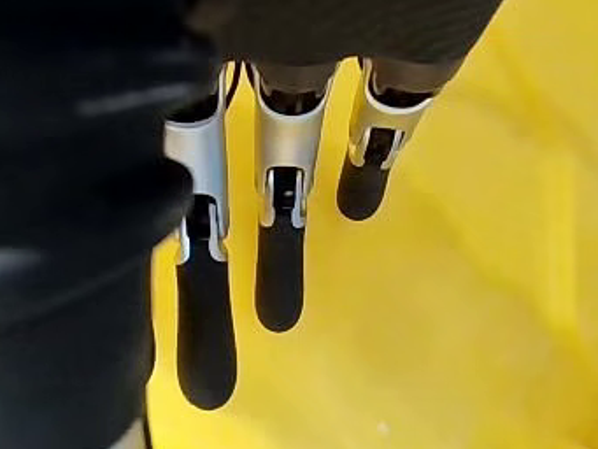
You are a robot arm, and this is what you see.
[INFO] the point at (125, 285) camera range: 58 millimeters
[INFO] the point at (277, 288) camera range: 155 millimeters
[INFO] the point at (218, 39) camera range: 70 millimeters
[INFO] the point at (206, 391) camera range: 137 millimeters
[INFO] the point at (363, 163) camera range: 147 millimeters
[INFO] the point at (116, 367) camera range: 60 millimeters
